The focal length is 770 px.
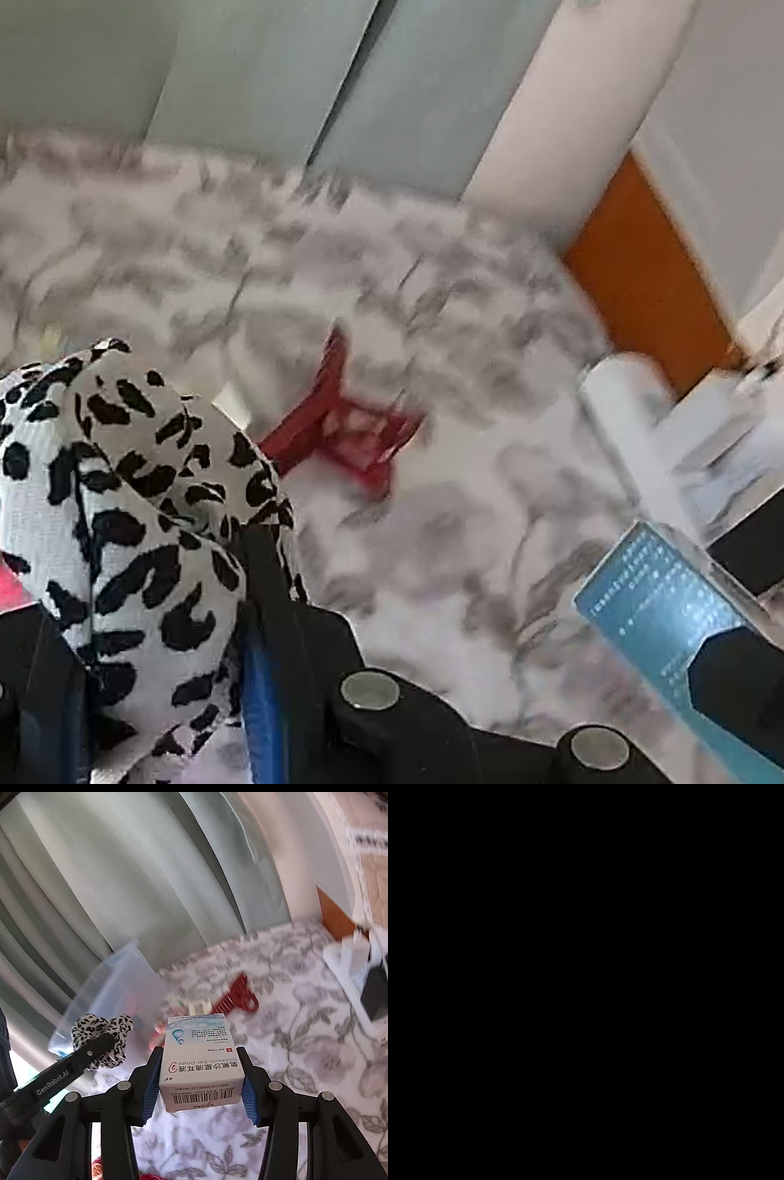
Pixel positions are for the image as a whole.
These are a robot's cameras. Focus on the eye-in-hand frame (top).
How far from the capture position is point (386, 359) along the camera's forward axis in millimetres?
422

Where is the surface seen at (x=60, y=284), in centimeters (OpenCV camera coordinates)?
(-16.9, -5.6, 36.4)

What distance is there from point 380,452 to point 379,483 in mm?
15

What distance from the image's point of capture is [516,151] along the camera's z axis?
1.809 feet

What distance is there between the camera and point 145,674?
0.09 meters

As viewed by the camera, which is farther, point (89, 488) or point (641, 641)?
point (641, 641)

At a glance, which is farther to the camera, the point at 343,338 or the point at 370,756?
the point at 343,338

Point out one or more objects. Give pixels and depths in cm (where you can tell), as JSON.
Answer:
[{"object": "black-and-white leopard scrunchie", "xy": [132, 493]}, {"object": "box", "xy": [654, 618], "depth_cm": 15.7}]

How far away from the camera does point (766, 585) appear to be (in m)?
0.35

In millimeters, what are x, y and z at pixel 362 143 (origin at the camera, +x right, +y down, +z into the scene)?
(-14, -163, 493)

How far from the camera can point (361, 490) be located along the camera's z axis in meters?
0.35

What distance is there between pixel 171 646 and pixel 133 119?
420 millimetres

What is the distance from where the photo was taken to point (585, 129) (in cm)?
53.9

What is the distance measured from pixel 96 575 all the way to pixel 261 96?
0.41 meters

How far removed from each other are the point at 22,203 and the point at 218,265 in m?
0.12

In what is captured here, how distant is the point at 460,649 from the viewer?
318mm

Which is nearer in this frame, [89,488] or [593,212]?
[89,488]

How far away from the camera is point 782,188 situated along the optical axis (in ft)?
1.29
